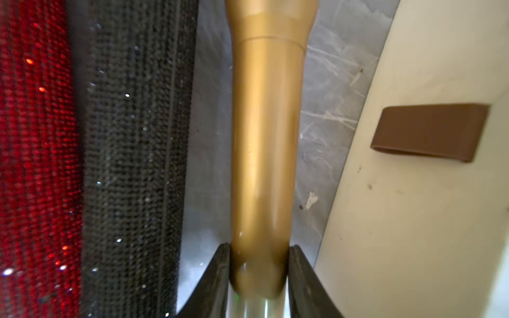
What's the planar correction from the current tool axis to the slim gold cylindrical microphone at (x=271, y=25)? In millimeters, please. Right by 6 mm; up by 98 mm.
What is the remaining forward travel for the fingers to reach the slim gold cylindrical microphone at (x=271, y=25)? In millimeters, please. Roughly 18 mm.
